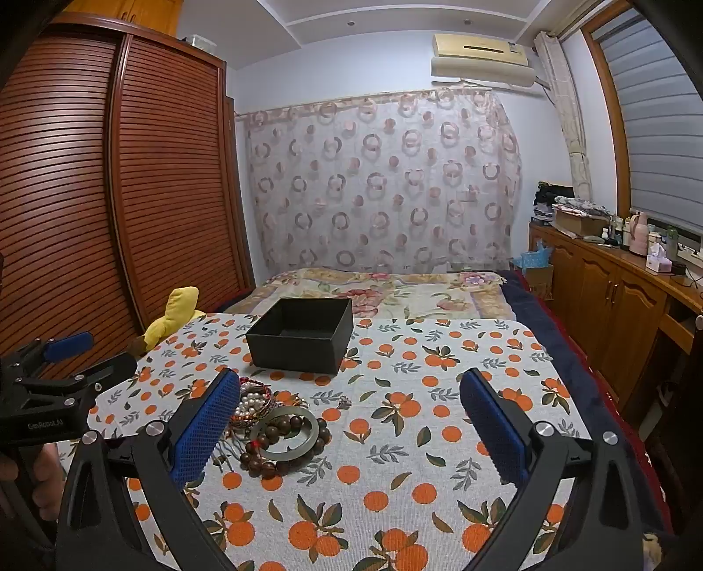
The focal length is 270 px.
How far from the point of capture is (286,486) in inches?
7.78

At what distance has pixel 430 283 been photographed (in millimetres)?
1412

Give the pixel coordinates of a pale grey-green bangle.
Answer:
[307, 437]

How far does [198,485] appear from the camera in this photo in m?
0.19

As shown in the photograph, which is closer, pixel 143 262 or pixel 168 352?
pixel 168 352

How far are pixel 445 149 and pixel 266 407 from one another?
2186 mm

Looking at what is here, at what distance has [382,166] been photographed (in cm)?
197.9

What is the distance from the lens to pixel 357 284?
1.49m

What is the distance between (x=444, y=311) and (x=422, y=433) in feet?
3.02

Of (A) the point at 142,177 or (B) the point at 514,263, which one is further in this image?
(B) the point at 514,263

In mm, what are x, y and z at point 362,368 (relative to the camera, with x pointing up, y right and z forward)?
(-98, 17, 360)

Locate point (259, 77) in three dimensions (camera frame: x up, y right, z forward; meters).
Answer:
(2.075, -0.855, 1.823)

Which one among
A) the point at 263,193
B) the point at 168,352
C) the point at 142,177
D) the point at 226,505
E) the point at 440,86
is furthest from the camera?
the point at 263,193

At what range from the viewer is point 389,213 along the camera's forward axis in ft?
6.92

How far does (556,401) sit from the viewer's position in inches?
9.36

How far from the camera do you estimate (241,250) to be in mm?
1469

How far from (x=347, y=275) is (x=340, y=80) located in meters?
1.71

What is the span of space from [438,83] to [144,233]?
227.6 centimetres

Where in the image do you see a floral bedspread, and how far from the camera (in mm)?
(395, 289), 1376 mm
